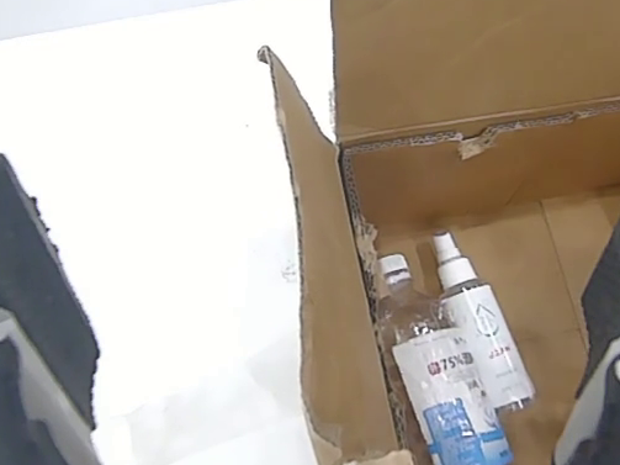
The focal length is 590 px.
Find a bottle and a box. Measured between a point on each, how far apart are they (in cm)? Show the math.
Bottle: pixel (470, 302), depth ≈ 43.5 cm
Box: pixel (524, 80), depth ≈ 33.6 cm
Offset in the image plane ≈ 14.8 cm
Depth offset = 43.5 − 33.6 = 9.9 cm
Straight-line distance = √(offset in the image plane² + depth offset²) = √(14.8² + 9.9²) = 17.8 cm
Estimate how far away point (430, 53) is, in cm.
30.7
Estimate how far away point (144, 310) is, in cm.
46.0
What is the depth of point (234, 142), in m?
0.521
